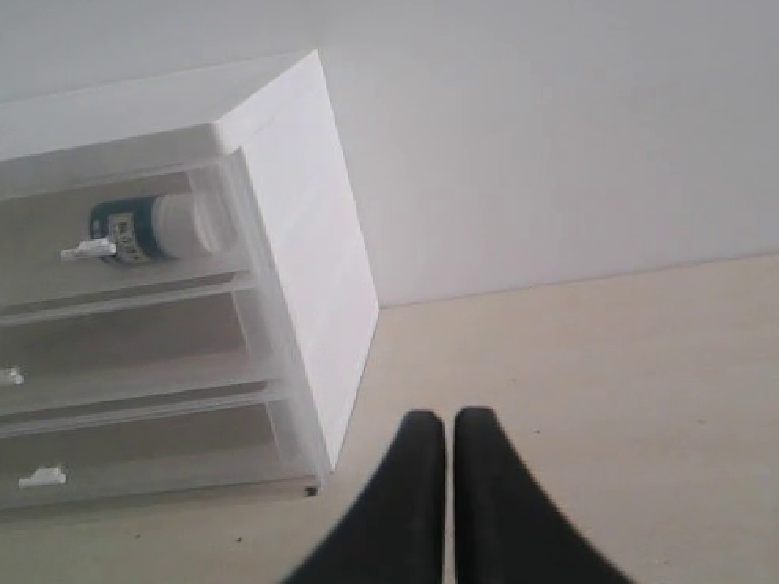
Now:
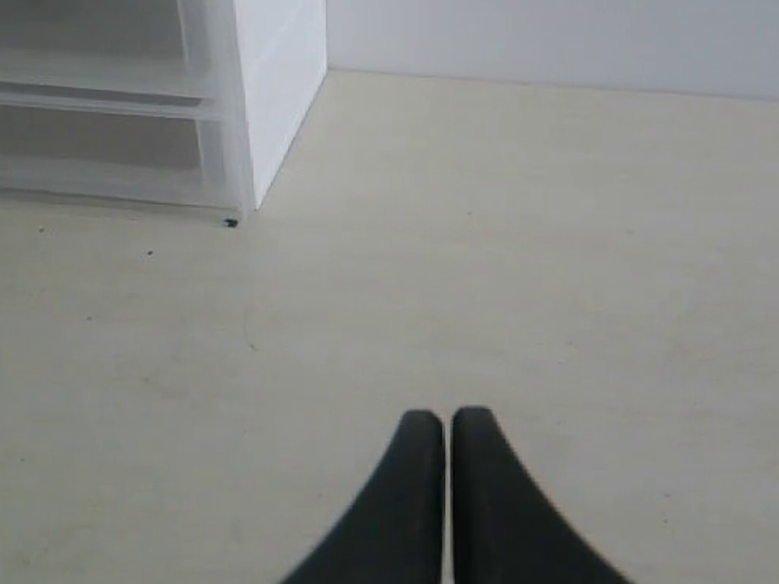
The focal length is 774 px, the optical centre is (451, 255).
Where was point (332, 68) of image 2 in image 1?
[384, 307]
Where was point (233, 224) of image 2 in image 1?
[313, 492]
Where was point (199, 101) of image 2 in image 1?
[264, 384]
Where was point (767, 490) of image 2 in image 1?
out of view
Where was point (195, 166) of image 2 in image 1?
[270, 443]
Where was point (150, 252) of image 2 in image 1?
[238, 540]
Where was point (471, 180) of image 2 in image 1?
[533, 395]
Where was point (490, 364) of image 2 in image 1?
out of view
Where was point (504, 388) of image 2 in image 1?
out of view
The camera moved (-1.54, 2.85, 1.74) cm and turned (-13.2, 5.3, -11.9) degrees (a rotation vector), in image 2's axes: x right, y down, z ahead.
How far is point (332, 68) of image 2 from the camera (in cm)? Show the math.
Same point in image 1: (384, 307)
Lens distortion: small
Without the rotation = (384, 307) rotated by (13.2, -5.3, 11.9) degrees = (319, 105)
Parallax in y = 105 - 68 = 37 px
Pixels from centre = 105 - 255 = -150 px
Depth = (focal length × move down - pixels from centre × move ahead) / parallax = (774 × 2.85 - (-150) × 1.74) / 37 = (2205.9 - (-261)) / 37 = 2466.9 / 37 = 66.7 cm
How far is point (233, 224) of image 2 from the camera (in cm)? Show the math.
Same point in image 1: (313, 492)
Lens distortion: small
Without the rotation = (313, 492) rotated by (13.2, -5.3, 11.9) degrees = (217, 271)
Parallax in y = 271 - 224 = 47 px
Pixels from centre = 271 - 255 = 16 px
Depth = (focal length × move down - pixels from centre × move ahead) / parallax = (774 × 2.85 - 16 × 1.74) / 47 = (2205.9 - 27.84) / 47 = 2178.06 / 47 = 46.3 cm
